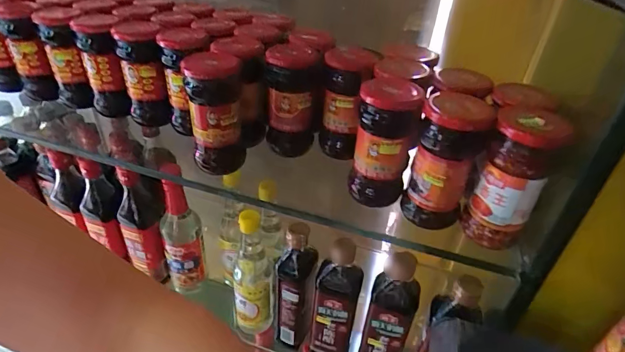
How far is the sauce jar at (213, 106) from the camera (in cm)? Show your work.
Opposite edges: (209, 52), (217, 175)
Real size ≈ 14.7 cm
Size in pixels = √((217 - 209)² + (175 - 52)²) = 123 px
Focal length ≈ 380 px
Depth = focal length · real size / size in pixels = 380 · 14.7 / 123 = 45.4 cm
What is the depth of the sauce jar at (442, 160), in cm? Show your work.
Opposite edges: (464, 93), (430, 229)
Real size ≈ 14.6 cm
Size in pixels = √((464 - 430)² + (229 - 93)²) = 140 px
Depth = focal length · real size / size in pixels = 380 · 14.6 / 140 = 39.6 cm
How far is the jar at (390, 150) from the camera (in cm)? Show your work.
Opposite edges: (395, 77), (377, 207)
Real size ≈ 14.5 cm
Size in pixels = √((395 - 377)² + (207 - 77)²) = 131 px
Depth = focal length · real size / size in pixels = 380 · 14.5 / 131 = 42.1 cm
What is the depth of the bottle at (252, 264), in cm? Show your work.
Opposite edges: (252, 209), (252, 334)
Real size ≈ 18.7 cm
Size in pixels = 334 - 209 = 125 px
Depth = focal length · real size / size in pixels = 380 · 18.7 / 125 = 56.8 cm
